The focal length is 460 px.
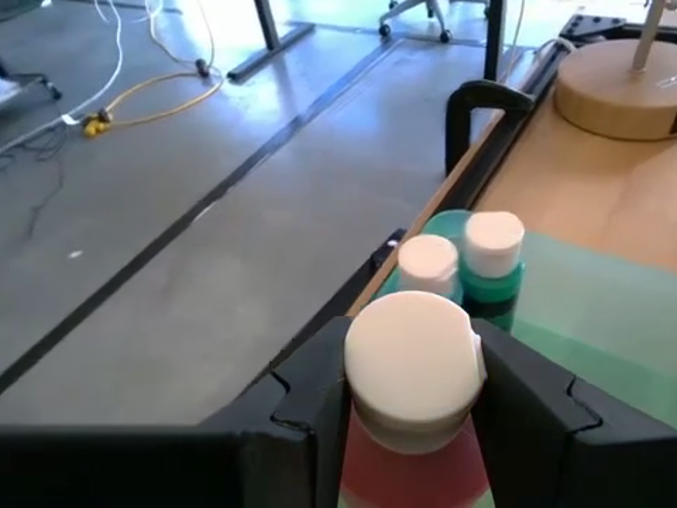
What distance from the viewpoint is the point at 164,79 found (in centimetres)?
271.4

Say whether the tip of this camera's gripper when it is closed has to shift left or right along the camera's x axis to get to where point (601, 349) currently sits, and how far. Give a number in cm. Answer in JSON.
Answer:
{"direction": "right", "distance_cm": 14.3}

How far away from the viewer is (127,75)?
2833 mm

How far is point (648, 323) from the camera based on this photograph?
272 millimetres

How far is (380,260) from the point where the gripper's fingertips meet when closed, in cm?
69.0

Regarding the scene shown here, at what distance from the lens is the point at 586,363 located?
262 mm

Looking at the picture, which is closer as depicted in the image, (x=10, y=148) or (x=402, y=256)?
(x=402, y=256)

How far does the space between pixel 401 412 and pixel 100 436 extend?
0.169ft

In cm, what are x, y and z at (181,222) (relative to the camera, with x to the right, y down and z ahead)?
(-59.9, -12.1, 178.2)

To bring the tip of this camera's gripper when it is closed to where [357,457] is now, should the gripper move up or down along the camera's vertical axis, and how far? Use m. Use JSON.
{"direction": "down", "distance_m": 0.025}

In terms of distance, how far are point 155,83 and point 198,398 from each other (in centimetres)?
211.0

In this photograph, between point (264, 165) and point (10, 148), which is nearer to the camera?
point (264, 165)

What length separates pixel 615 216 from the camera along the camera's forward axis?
338mm

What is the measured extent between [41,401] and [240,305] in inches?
23.58

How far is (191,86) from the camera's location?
8.552 ft

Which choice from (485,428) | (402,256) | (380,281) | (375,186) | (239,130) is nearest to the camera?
(485,428)

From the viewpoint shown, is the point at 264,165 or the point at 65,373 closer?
the point at 65,373

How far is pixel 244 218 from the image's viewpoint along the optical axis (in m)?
1.742

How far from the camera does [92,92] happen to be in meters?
2.735

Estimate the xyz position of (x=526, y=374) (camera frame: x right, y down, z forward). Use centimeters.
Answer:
(3.1, 2.0, 7.3)

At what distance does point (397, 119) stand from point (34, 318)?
1.601 m

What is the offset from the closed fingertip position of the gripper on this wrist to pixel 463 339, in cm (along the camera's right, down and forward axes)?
(0.8, -0.4, -2.3)

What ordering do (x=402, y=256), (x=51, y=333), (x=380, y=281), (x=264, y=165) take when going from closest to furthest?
1. (x=402, y=256)
2. (x=380, y=281)
3. (x=51, y=333)
4. (x=264, y=165)

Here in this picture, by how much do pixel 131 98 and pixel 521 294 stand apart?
9.115 feet

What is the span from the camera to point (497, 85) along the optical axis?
0.419 meters

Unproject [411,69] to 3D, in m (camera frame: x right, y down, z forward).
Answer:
(0.386, -0.971, 2.392)

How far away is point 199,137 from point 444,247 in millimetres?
2181
